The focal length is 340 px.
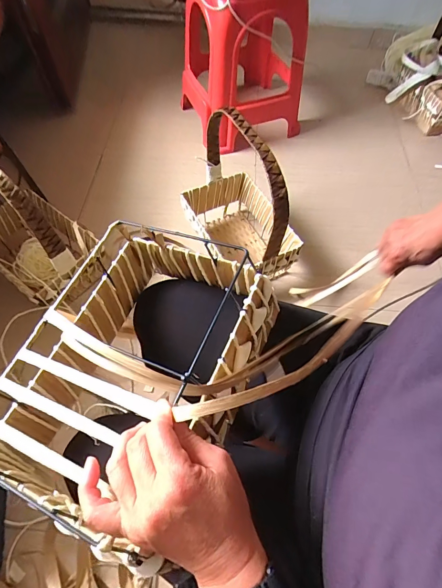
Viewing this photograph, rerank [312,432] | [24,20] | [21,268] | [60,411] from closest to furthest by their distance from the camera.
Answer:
[60,411]
[312,432]
[21,268]
[24,20]

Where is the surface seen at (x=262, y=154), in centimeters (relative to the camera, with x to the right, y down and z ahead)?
(8.8, -29.9, 73.6)

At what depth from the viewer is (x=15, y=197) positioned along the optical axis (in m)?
0.704

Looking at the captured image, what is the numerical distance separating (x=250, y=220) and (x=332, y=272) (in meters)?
0.332

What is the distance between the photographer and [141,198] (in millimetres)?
1297

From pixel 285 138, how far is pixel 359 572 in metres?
1.613

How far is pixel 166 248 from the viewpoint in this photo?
1.507 ft

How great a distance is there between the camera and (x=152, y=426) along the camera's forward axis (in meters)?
0.260

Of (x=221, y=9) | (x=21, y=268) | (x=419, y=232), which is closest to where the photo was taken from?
(x=419, y=232)

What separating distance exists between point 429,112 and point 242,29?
92.8cm

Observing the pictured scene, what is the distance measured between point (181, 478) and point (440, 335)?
203 millimetres

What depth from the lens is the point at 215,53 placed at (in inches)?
46.24

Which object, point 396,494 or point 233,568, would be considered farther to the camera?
point 233,568

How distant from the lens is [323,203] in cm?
129.1

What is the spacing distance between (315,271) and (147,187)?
2.339ft

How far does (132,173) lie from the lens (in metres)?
1.374

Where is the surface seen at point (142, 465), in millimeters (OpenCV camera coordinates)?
(-56, 123, 246)

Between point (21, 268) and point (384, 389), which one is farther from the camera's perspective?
point (21, 268)

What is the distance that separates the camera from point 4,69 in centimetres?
140.3

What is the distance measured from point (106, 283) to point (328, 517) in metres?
0.354

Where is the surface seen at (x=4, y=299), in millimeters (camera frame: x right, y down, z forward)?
(-670, 17, 1061)

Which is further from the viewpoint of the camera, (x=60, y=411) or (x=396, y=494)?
(x=60, y=411)

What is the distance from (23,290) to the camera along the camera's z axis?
90.2 centimetres
